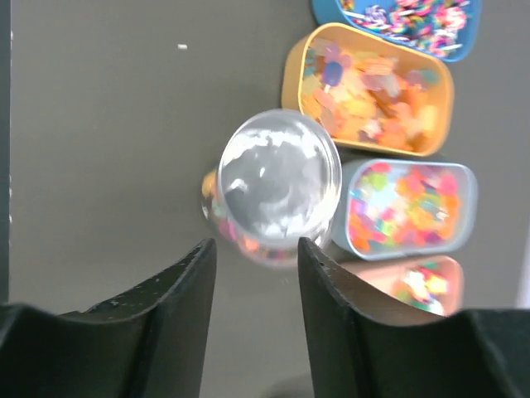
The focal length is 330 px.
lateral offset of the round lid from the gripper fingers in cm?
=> Something like 1.3 centimetres to the right.
